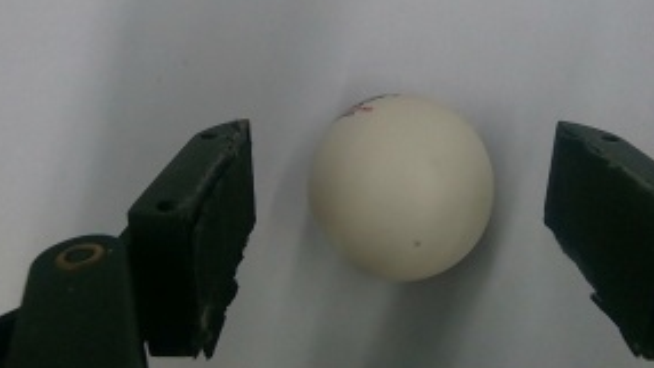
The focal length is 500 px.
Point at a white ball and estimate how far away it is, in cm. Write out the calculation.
Location: (401, 184)
Opposite edges: (320, 146), (484, 227)
Apparent size = sqrt((484 - 320)^2 + (227 - 146)^2) = 183 px
Physical size: about 3.8 cm
Depth = focal length * physical size / apparent size = 500 * 3.8 / 183 = 10.4 cm
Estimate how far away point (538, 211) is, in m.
0.13
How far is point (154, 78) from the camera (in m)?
0.14
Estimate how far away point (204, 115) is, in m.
0.14
